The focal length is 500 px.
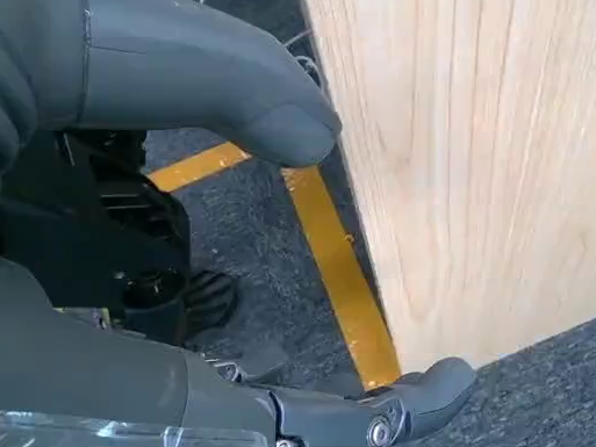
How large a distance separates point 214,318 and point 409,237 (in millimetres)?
533

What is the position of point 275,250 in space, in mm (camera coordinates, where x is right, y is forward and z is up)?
(-36, 876, -47)

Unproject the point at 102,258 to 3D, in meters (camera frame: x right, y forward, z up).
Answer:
(-0.132, 0.353, -0.024)

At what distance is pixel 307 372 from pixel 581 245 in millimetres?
443

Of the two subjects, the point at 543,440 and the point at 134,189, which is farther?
the point at 543,440

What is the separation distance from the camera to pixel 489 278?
441 mm

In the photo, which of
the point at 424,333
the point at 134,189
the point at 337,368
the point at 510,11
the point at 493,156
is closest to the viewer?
the point at 510,11

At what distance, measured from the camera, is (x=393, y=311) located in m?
0.436

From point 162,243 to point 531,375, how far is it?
21.45 inches

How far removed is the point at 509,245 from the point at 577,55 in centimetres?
18.9

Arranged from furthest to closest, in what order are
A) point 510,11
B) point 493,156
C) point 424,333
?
point 424,333
point 493,156
point 510,11

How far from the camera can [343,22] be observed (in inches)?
7.68

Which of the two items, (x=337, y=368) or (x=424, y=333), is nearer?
(x=424, y=333)

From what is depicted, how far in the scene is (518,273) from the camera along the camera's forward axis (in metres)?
0.453

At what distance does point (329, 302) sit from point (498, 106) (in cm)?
57.9

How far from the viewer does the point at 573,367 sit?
65.3 centimetres

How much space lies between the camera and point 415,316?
46.0 centimetres

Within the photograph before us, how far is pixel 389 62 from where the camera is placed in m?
0.216

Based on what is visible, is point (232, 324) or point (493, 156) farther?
point (232, 324)

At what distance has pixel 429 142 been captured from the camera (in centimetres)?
26.7

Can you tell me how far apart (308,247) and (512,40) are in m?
0.658

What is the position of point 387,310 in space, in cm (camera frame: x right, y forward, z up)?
(7.8, 43.0, -7.6)

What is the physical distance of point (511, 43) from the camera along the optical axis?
0.227m
